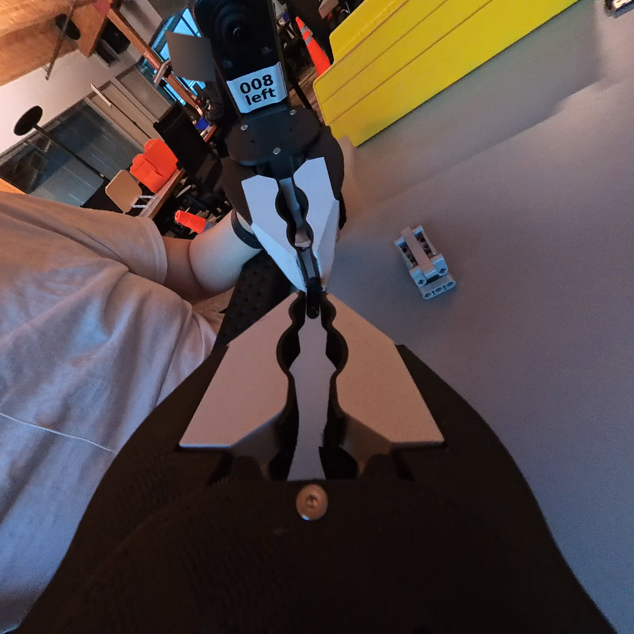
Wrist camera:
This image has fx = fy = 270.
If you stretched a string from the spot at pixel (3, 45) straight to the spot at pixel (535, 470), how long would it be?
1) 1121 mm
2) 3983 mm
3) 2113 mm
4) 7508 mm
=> 4) 7508 mm
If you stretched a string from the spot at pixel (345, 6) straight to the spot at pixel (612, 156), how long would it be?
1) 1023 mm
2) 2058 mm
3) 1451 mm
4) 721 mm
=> 3) 1451 mm
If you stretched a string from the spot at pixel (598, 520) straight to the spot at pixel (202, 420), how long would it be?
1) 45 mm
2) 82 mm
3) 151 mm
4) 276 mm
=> 3) 151 mm
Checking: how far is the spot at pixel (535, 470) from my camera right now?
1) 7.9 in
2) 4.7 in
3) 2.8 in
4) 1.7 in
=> 2) 4.7 in
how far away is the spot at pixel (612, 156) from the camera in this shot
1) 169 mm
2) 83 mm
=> 1) 169 mm
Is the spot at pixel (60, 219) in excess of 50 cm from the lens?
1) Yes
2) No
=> 2) No
